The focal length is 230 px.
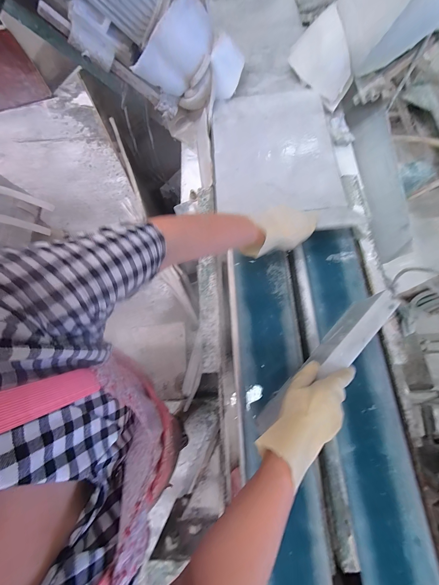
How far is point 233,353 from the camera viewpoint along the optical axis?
47.2 cm

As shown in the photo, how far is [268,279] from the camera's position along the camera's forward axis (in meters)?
0.52

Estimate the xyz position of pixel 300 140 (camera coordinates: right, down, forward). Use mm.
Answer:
(215, -401, 617)

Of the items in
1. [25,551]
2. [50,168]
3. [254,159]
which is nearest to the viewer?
[25,551]

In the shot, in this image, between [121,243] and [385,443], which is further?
[385,443]

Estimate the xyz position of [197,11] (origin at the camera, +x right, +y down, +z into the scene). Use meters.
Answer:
(-0.051, -0.662, 0.550)

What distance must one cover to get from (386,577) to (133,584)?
417mm

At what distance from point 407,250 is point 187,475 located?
1230mm

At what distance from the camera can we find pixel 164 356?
0.86 metres

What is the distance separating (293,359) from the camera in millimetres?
457

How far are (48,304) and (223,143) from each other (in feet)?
2.08

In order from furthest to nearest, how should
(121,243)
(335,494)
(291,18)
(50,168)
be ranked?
(50,168) > (291,18) > (335,494) > (121,243)

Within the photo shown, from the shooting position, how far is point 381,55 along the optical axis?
1.964ft

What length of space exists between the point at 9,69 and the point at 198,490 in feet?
9.11

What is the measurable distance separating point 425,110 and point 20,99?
9.604 ft

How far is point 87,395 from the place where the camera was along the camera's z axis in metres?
0.20

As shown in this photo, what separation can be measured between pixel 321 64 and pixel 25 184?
197.4 centimetres

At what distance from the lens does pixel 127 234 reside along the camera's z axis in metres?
0.25

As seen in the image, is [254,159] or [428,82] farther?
[428,82]

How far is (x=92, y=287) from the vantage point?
20.2cm

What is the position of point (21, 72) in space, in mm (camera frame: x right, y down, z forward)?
(-1443, -1605, 1708)

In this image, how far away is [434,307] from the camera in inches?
17.46

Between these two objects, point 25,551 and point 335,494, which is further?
point 335,494
